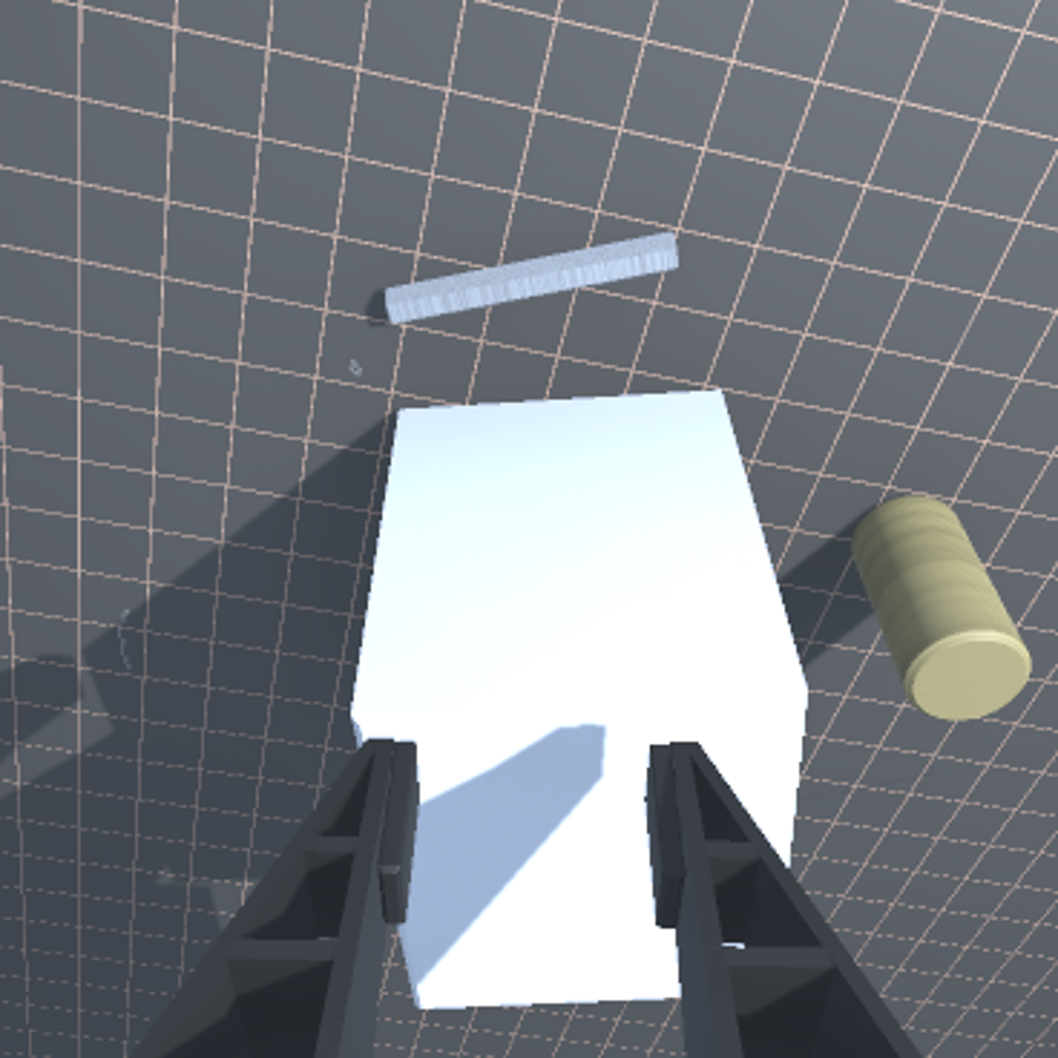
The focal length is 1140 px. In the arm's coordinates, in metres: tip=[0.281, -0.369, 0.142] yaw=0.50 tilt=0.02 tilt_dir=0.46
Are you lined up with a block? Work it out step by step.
Block: pixel (562, 677)
Spot straight below the gripper: (526, 389)
Gap right in the image: about 0.004 m
Gap up in the image: about -0.002 m
Image right, in the arm's axes = (cos(yaw), sin(yaw)) = (cos(0.50), sin(0.50)) = (0.878, 0.479)
Image up, in the arm's axes = (-sin(yaw), cos(yaw)) = (-0.479, 0.878)
Move = gap right * image right + gap up * image up = 0.004 * (0.878, 0.479) + (-0.002) * (-0.479, 0.878) = (0.004, 0.000) m
New position = tip + move = (0.281, -0.369) + (0.004, 0.000) = (0.285, -0.369) m
Distance to move = sqrt(0.004^2 + 0.000^2) = 0.004 m
Lined up (within 0.02 m)? 0.004 < 0.02, so yes
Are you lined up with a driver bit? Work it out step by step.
Driver bit: pixel (533, 277)
Spot straight below the gripper: (526, 389)
Gap right in the image: about 0.001 m
Gap up in the image: about 0.022 m
Image right, in the arm's axes = (cos(yaw), sin(yaw)) = (cos(0.50), sin(0.50)) = (0.878, 0.479)
Image up, in the arm's axes = (-sin(yaw), cos(yaw)) = (-0.479, 0.878)
Move = gap right * image right + gap up * image up = 0.001 * (0.878, 0.479) + 0.022 * (-0.479, 0.878) = (-0.010, 0.020) m
New position = tip + move = (0.281, -0.369) + (-0.010, 0.020) = (0.271, -0.349) m
Distance to move = sqrt((-0.010)^2 + 0.020^2) = 0.022 m
Lined up (within 0.02 m)? 0.022 >= 0.02, so no
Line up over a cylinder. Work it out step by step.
Cylinder: pixel (938, 610)
Spot straight below the gripper: (526, 389)
Gap right in the image: about 0.063 m
Gap up in the image: about -0.022 m
Image right, in the arm's axes = (cos(yaw), sin(yaw)) = (cos(0.50), sin(0.50)) = (0.878, 0.479)
Image up, in the arm's axes = (-sin(yaw), cos(yaw)) = (-0.479, 0.878)
Move = gap right * image right + gap up * image up = 0.063 * (0.878, 0.479) + (-0.022) * (-0.479, 0.878) = (0.066, 0.011) m
New position = tip + move = (0.281, -0.369) + (0.066, 0.011) = (0.347, -0.358) m
Distance to move = sqrt(0.066^2 + 0.011^2) = 0.067 m
Lined up before moving (within 0.02 m)? 0.067 >= 0.02, so no
